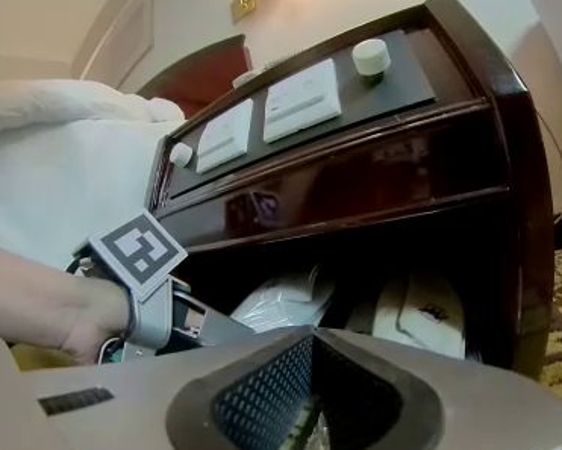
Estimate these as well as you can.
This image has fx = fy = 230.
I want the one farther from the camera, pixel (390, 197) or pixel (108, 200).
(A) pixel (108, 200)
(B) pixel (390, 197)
(A)
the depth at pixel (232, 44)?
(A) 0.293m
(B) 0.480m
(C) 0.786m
(C)
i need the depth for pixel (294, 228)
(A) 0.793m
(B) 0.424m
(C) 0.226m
(C)
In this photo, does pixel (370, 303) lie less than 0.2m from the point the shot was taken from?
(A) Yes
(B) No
(B)
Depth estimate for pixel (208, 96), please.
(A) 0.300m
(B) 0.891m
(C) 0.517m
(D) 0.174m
(B)
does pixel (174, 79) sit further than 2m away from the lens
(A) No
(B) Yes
(A)
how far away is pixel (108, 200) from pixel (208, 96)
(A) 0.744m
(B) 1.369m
(A)
